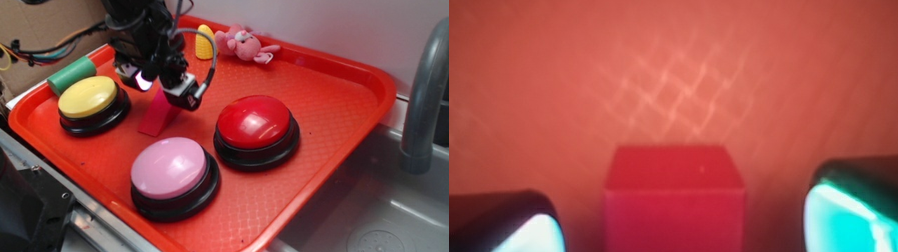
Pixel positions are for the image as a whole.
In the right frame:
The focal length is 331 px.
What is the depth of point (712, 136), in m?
0.096
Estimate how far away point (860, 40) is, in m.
0.107
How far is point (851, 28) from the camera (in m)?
0.108
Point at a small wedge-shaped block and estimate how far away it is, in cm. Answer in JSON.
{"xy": [674, 234], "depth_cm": 6.6}
